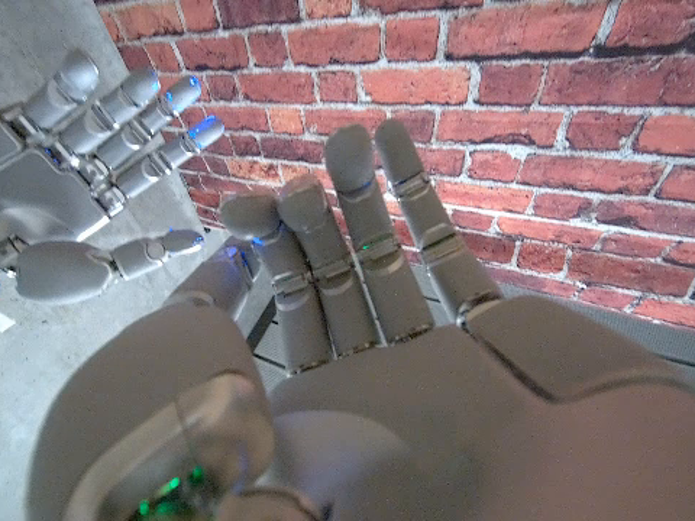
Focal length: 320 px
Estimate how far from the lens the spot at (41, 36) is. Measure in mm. That's 681 mm.
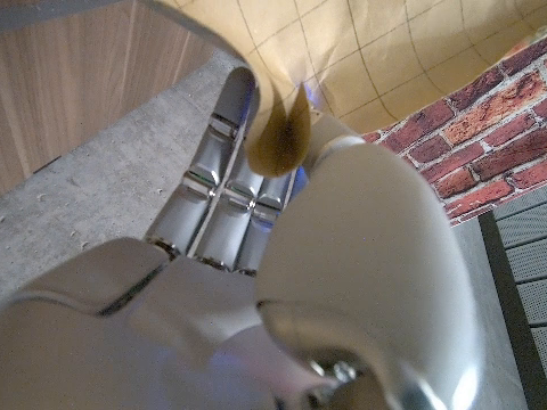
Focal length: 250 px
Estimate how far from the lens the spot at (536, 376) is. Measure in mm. That's 939 mm.
